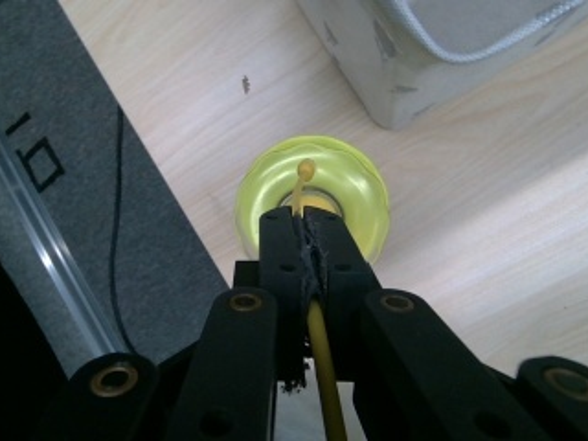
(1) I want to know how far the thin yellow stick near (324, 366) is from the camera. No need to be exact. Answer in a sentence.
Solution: Measured from the camera, the thin yellow stick near (324, 366) is 78mm away.
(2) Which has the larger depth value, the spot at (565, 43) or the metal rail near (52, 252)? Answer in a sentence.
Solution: From the camera's viewpoint, the farther of the spot at (565, 43) and the metal rail near (52, 252) is the metal rail near (52, 252).
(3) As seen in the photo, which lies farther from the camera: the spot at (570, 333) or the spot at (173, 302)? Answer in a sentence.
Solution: Between the spot at (173, 302) and the spot at (570, 333), the one that lies farther from the camera is the spot at (173, 302).
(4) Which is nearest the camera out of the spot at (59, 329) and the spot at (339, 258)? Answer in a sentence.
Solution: Between the spot at (59, 329) and the spot at (339, 258), the one that comes first in depth is the spot at (339, 258).
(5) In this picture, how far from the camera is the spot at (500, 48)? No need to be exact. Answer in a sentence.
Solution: The picture puts the spot at (500, 48) at a depth of 144mm.
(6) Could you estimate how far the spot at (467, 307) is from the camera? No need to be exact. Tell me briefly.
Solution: The spot at (467, 307) is at a depth of 341mm.
